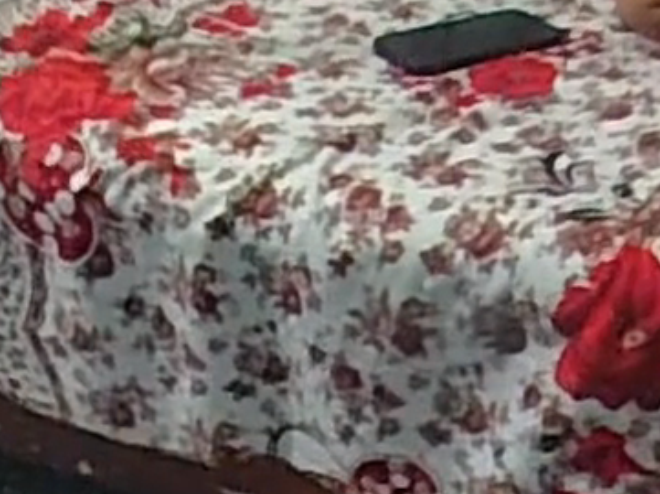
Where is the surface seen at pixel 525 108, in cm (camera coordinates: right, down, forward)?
(16.0, -11.3, 101.4)

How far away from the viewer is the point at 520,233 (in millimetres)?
848

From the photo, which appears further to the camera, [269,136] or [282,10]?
[282,10]

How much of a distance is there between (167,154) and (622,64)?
410mm

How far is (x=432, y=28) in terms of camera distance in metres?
1.138

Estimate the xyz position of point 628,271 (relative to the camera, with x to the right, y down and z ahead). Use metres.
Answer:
(0.194, 0.016, 0.807)

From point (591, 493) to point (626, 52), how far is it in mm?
435

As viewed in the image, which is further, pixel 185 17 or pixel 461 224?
pixel 185 17

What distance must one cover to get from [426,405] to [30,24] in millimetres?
503

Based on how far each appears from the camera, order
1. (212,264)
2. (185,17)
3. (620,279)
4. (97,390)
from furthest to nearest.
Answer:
(185,17), (97,390), (212,264), (620,279)

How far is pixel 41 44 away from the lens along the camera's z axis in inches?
42.97

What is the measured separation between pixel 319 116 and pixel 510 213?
0.208 meters

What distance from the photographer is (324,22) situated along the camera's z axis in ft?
3.771

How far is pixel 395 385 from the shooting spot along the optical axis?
3.005 ft

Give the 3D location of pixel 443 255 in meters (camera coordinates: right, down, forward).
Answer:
(0.078, 0.006, 0.857)

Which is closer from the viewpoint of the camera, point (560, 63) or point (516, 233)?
point (516, 233)

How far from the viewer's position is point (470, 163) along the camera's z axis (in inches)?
36.42

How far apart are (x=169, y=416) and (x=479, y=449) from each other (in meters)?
0.270

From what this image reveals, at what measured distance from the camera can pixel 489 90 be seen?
41.24 inches

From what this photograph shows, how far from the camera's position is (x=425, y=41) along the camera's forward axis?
1103mm

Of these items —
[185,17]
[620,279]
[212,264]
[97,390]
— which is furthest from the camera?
[185,17]

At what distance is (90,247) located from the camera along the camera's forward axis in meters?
0.978

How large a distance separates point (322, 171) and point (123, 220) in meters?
0.159
